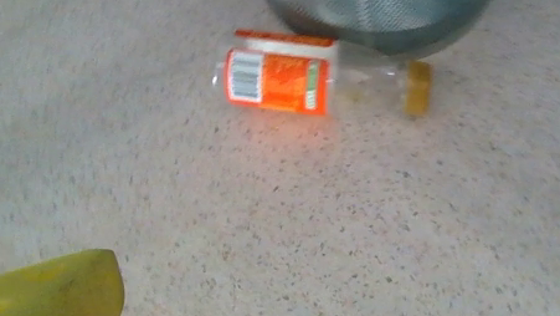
[request] Which way, left or right, would the yellow cap at x=420, y=71 travel in the picture if someone kicked it straight at the barcode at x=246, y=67?
a) right
b) left
[reply] b
[request] If you tore the picture into two strips with a vertical tear separating the yellow cap at x=420, y=71 from the barcode, which strip would the barcode be on, the right or left strip?
a) right
b) left
[reply] b
